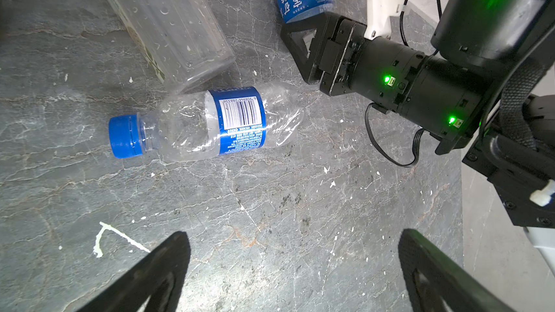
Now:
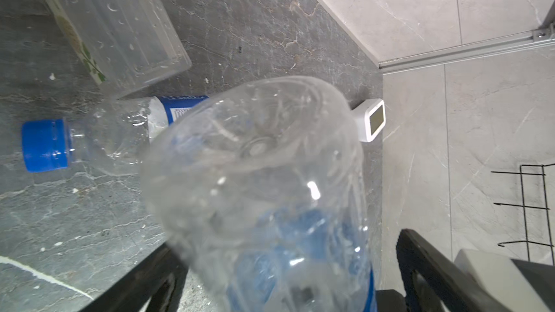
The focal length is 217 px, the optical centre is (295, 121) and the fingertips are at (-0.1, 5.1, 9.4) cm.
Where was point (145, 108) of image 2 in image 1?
[199, 101]
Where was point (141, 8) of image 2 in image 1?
[188, 8]
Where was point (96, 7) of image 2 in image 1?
[151, 13]
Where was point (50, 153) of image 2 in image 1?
[128, 143]
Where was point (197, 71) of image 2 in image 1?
[246, 65]
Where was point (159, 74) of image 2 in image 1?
[207, 68]
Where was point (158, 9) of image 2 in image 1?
[203, 7]
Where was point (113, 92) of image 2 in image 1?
[173, 88]
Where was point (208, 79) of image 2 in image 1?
[256, 71]
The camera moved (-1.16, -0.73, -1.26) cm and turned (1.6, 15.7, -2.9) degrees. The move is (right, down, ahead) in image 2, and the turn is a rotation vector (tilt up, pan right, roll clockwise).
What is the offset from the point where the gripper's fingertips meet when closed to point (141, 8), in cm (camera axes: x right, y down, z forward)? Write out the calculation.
In image 1: (188, 8)
Lens distortion: small
Corrected for the turn = (188, 8) rotated by (-1.6, -15.7, 2.9) degrees = (110, -14)
Parallax in x = 110 − 141 = -31 px
Pixels from centre = 110 − 295 = -185 px
Depth = (focal length × move right − pixels from centre × move ahead) / parallax = (217 × (-1.16) − (-185) × (-1.26)) / (-31) = (-251.72 − 233.1) / (-31) = -484.82 / (-31) = 15.6 cm
Right of the camera ≈ -11.1 cm
Down from the camera ≈ -7.6 cm
Offset = (right, down, depth) − fingertips = (-11.1, -7.6, 15.6) − (-0.1, 5.1, 9.4) = (-11.0, -12.7, 6.2) cm
Between the fingers? no
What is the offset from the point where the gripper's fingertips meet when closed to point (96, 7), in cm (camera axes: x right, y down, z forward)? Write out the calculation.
In image 1: (151, 13)
Lens distortion: small
Corrected for the turn = (151, 13) rotated by (-1.6, -15.7, 2.9) degrees = (55, -18)
Parallax in x = 55 − 96 = -41 px
Pixels from centre = 55 − 295 = -240 px
Depth = (focal length × move right − pixels from centre × move ahead) / parallax = (217 × (-1.16) − (-240) × (-1.26)) / (-41) = (-251.72 − 302.4) / (-41) = -554.12 / (-41) = 13.5 cm
Right of the camera ≈ -12.4 cm
Down from the camera ≈ -6.6 cm
Offset = (right, down, depth) − fingertips = (-12.4, -6.6, 13.5) − (-0.1, 5.1, 9.4) = (-12.3, -11.7, 4.1) cm
Between the fingers? no
